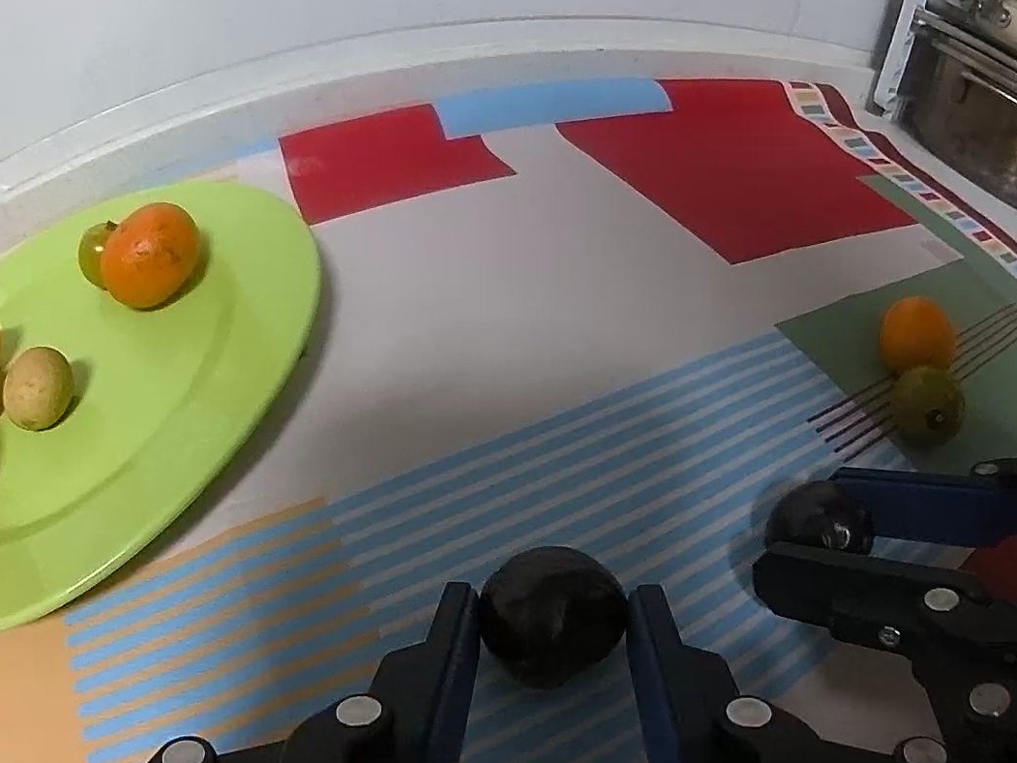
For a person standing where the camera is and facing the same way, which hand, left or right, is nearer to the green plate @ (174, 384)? left
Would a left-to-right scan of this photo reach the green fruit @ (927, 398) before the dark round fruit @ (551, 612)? no
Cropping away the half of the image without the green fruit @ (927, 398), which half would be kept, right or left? right
